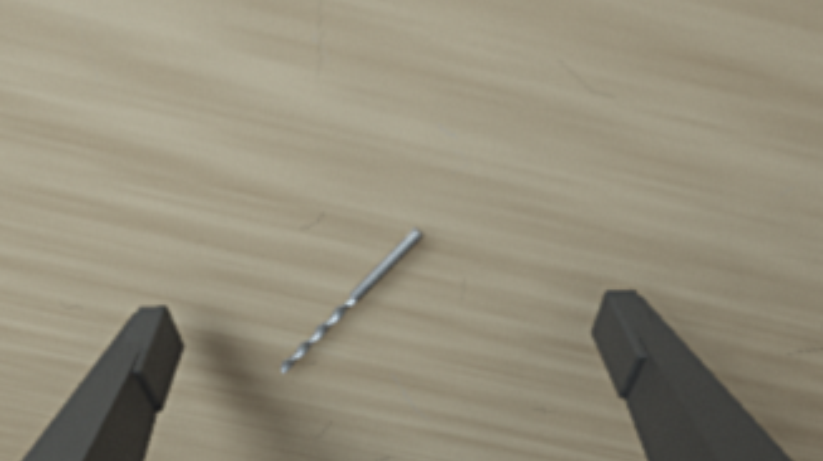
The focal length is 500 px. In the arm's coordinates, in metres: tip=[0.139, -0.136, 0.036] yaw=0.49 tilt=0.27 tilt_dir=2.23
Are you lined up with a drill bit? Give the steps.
Drill bit: pixel (358, 293)
Going straight down, the gripper lands at: (385, 301)
Offset right in the image ≈ -0.007 m
Offset up in the image ≈ 0.005 m
Image right, in the arm's axes = (cos(yaw), sin(yaw)) = (cos(0.49), sin(0.49)) = (0.882, 0.471)
Image up, in the arm's axes = (-sin(yaw), cos(yaw)) = (-0.471, 0.882)
Move = offset right × image right + offset up × image up = -0.007 × (0.882, 0.471) + 0.005 × (-0.471, 0.882) = (-0.009, 0.001) m
New position = tip + move = (0.139, -0.136) + (-0.009, 0.001) = (0.130, -0.135) m
Distance to move = √((-0.009)² + 0.001²) = 0.009 m
Lined up (within 0.02 m)? 0.009 < 0.02, so yes
